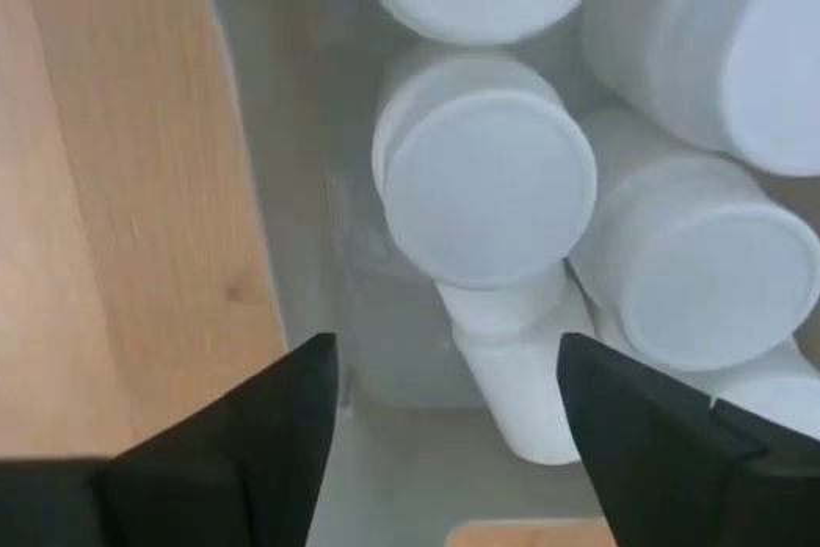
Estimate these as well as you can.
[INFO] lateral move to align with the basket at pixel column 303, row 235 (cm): left: 3.9
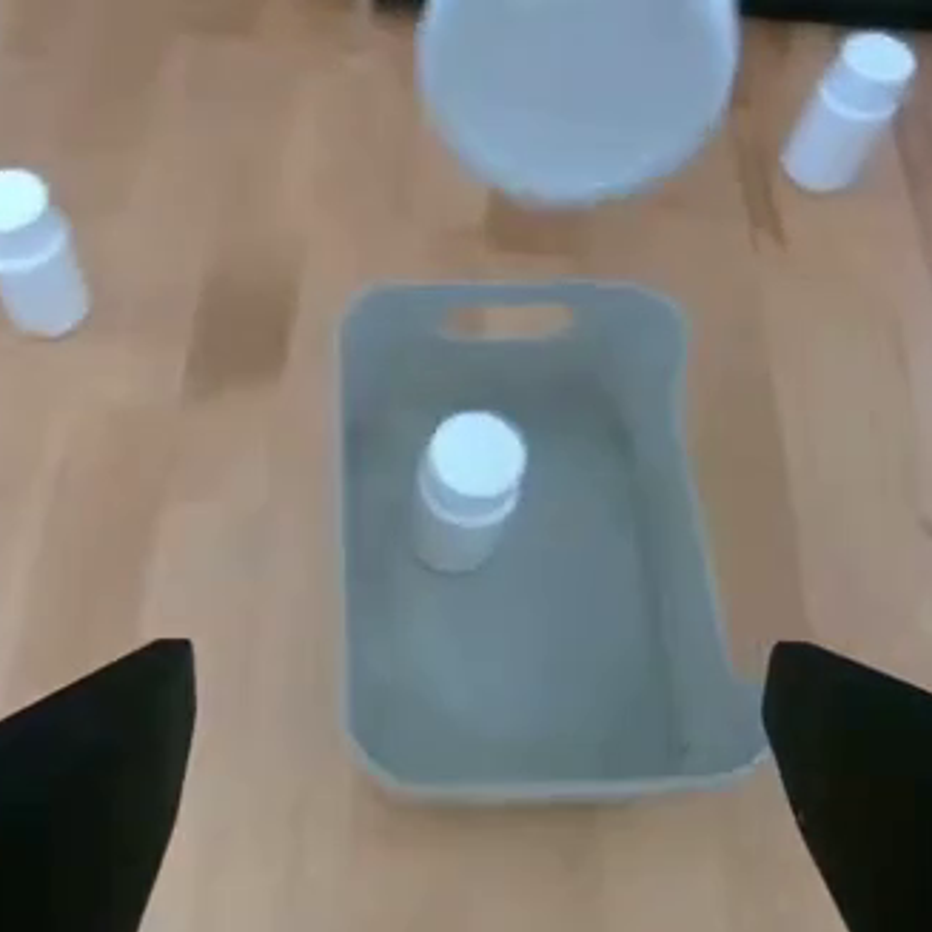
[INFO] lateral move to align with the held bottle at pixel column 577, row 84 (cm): right: 1.7
